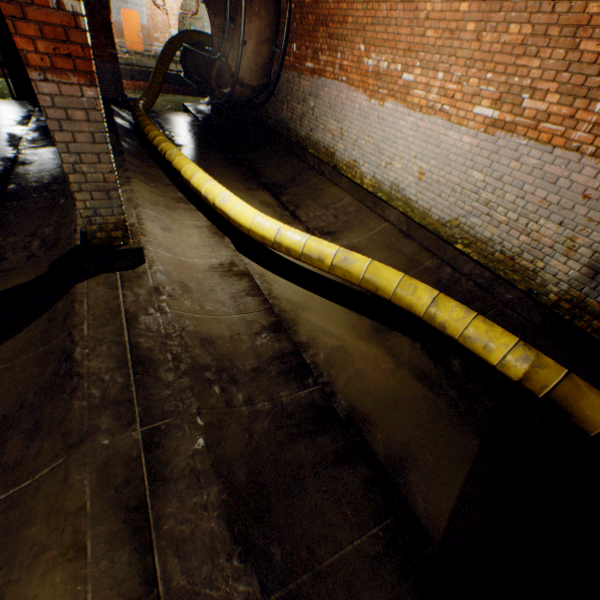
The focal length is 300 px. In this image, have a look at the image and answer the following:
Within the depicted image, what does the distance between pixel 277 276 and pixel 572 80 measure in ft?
13.6

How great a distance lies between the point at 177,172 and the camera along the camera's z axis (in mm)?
6078

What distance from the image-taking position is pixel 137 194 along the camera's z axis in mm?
5164

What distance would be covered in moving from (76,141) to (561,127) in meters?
5.12

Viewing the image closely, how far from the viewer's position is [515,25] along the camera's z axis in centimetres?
350

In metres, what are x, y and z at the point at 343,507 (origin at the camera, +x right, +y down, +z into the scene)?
(0.34, 1.61, 2.32)

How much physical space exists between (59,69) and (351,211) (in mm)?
4943

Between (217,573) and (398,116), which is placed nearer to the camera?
(217,573)

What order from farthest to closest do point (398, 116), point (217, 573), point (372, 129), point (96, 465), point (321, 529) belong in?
point (372, 129)
point (398, 116)
point (321, 529)
point (96, 465)
point (217, 573)

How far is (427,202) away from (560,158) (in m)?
1.87

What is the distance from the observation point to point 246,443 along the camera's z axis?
243 cm

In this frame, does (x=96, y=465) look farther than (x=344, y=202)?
No

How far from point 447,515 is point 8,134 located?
1184cm

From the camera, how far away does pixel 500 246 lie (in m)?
4.29

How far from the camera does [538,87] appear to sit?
11.5 ft

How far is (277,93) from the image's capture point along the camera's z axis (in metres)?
8.88

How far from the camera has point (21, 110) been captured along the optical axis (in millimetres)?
9477

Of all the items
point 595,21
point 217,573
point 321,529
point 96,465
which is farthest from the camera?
point 595,21

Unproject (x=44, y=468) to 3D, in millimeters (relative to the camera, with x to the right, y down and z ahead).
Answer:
(-1745, 1149, 2049)

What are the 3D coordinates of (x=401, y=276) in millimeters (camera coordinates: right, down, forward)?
(1335, -314, 3938)

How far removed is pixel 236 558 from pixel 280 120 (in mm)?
10076

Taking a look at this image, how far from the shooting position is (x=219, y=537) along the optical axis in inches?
71.6
